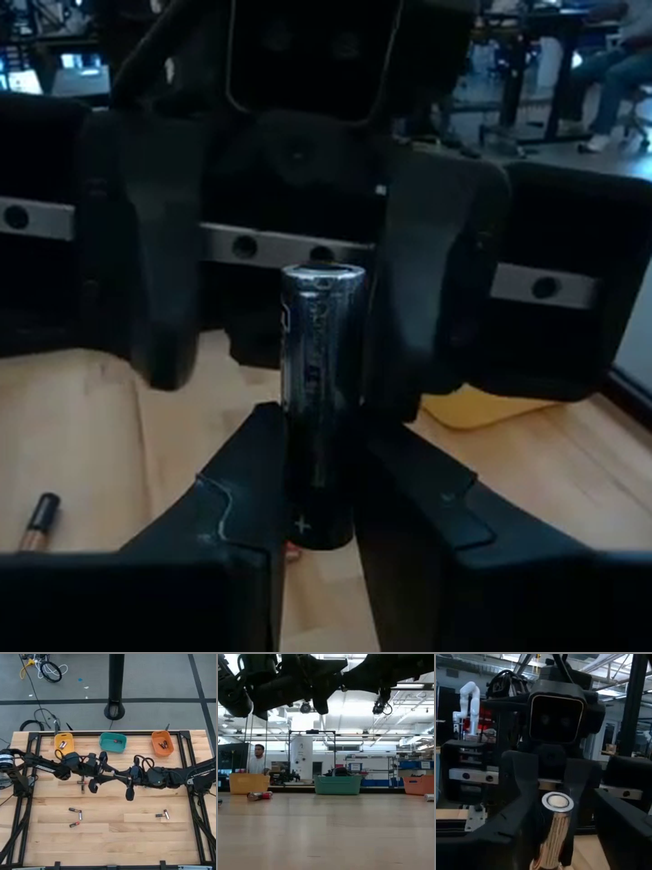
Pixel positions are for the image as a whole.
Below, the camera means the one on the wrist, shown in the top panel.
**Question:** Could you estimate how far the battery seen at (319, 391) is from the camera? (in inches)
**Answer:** Somewhere near 3.7 in.

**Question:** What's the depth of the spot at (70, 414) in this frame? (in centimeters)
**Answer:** About 46.4 cm.

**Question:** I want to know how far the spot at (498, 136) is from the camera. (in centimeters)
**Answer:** Its depth is about 472.9 cm.

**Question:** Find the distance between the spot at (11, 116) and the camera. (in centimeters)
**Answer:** Its depth is about 13.3 cm.

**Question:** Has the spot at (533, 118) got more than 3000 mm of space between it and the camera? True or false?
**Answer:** True.

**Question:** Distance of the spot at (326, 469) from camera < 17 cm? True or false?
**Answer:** True.

